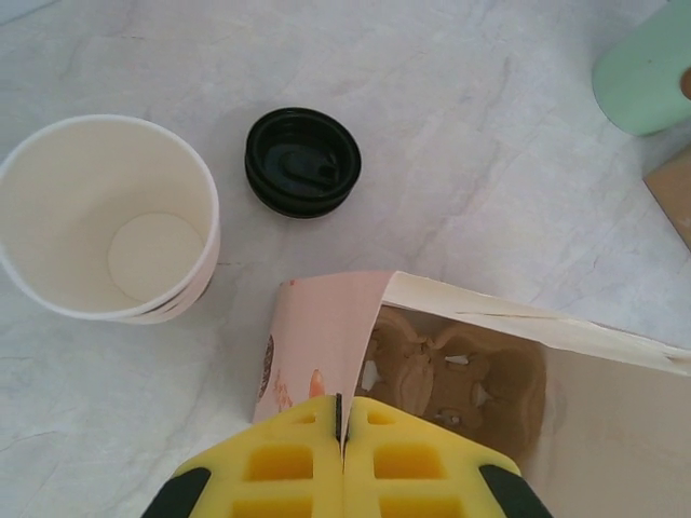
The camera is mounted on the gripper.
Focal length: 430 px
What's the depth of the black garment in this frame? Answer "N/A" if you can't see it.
N/A
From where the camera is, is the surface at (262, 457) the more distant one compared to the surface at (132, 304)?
nope
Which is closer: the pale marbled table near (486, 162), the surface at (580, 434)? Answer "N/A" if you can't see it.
the surface at (580, 434)
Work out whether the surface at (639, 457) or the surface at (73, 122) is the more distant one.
the surface at (639, 457)
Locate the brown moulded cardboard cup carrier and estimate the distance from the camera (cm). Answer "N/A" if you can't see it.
(454, 372), 31.9 centimeters
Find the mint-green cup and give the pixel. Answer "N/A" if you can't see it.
(648, 70)
